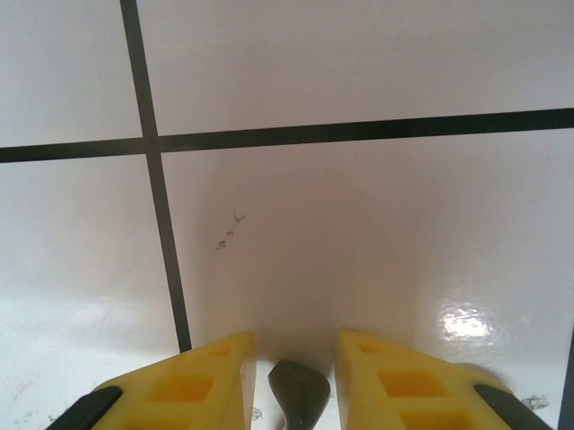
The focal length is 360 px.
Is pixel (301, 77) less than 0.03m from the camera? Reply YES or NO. NO.
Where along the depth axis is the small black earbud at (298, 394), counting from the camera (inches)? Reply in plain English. The small black earbud at (298, 394) appears at a camera distance of 3.5in.
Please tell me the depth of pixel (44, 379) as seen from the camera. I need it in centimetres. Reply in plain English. The range from the camera to pixel (44, 379) is 11.2cm.
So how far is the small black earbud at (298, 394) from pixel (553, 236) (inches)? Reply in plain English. From the small black earbud at (298, 394) to pixel (553, 236) it is 2.8in.
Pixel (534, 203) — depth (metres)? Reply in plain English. Pixel (534, 203) sits 0.076m from the camera.
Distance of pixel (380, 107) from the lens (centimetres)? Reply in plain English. The z-distance from the camera to pixel (380, 107) is 7.5cm.
